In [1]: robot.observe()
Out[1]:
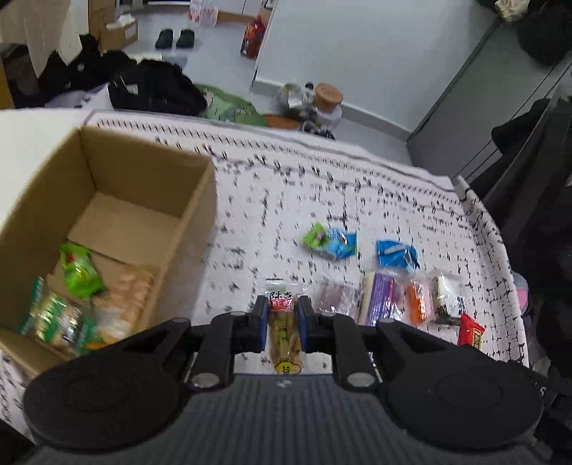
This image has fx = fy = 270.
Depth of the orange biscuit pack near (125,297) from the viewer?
18.0 centimetres.
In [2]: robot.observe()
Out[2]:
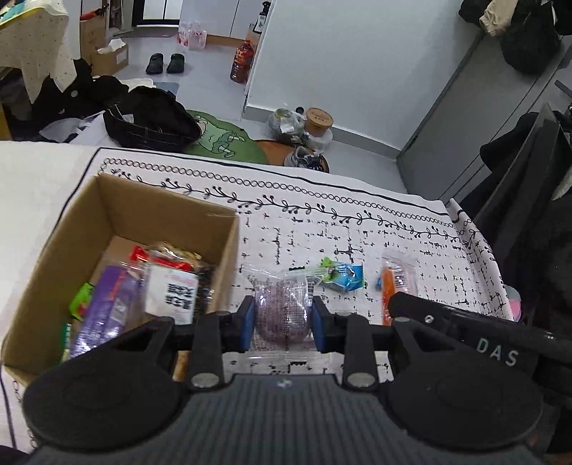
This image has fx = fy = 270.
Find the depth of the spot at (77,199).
18.6 centimetres.
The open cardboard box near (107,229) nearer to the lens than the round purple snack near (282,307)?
Nope.
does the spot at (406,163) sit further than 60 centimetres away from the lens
Yep.
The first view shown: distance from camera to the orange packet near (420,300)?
28.0 centimetres.
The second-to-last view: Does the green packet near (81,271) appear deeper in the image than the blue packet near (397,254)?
Nope.
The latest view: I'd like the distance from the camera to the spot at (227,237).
25.4 centimetres.
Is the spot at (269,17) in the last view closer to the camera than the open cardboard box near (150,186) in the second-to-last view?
Nope.
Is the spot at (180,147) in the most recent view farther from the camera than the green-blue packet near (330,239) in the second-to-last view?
Yep.
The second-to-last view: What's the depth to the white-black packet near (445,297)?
28.0 centimetres.
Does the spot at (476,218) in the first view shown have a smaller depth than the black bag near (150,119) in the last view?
Yep.
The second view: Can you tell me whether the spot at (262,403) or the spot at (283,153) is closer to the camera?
The spot at (262,403).
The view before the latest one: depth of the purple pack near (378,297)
26.5 centimetres.
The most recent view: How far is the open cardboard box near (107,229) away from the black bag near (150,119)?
75.5 centimetres.
